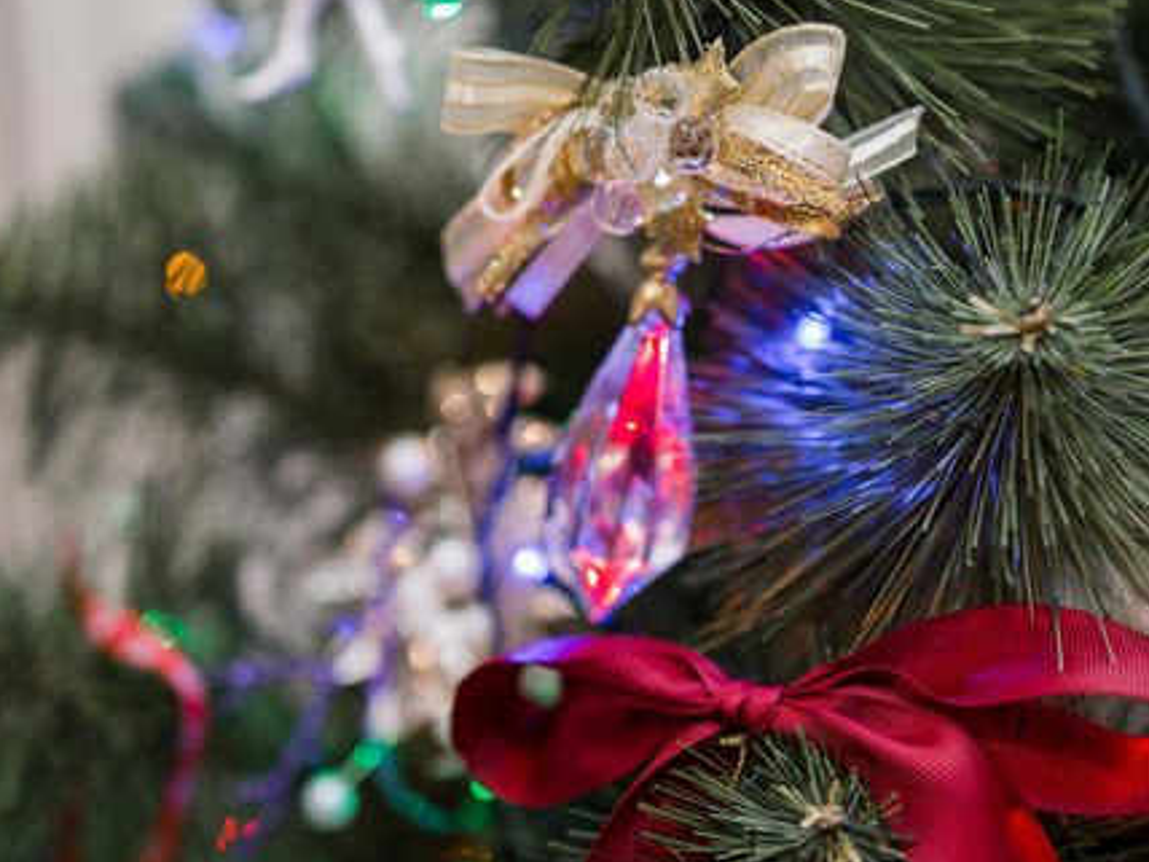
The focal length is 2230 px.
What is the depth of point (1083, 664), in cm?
39.8
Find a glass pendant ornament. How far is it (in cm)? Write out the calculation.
Position in the image: (626, 471)
Edge pixels: (597, 621), (656, 312)
Size in pixels = √((656 − 597)² + (621 − 312)²) = 315 px
Actual size ≈ 6.0 cm
Distance from the camera = focal length × actual size ÷ size in pixels = 2230 × 6.0 ÷ 315 = 42.5 cm
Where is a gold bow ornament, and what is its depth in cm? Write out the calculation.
Position in the image: (653, 165)
Edge pixels: (449, 224), (922, 111)
Size in pixels = √((922 − 449)² + (224 − 111)²) = 486 px
Actual size ≈ 8.9 cm
Distance from the camera = focal length × actual size ÷ size in pixels = 2230 × 8.9 ÷ 486 = 40.8 cm
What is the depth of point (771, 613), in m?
0.43
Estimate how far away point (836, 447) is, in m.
0.41
